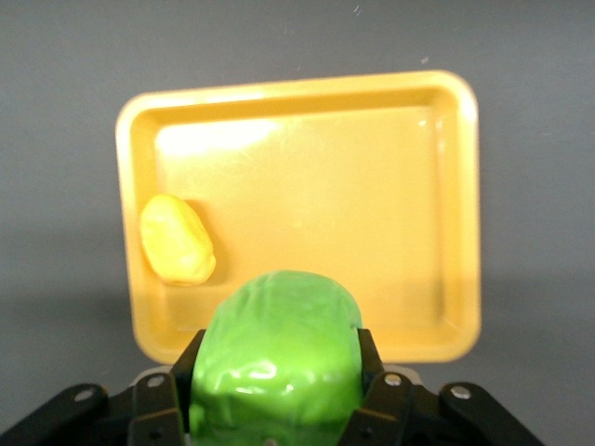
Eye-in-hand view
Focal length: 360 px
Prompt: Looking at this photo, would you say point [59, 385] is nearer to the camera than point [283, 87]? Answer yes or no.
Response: No

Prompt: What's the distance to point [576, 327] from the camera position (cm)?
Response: About 35.0 cm

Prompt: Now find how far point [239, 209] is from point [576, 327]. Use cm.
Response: About 35.4 cm

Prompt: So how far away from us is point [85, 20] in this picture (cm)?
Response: About 36.5 cm

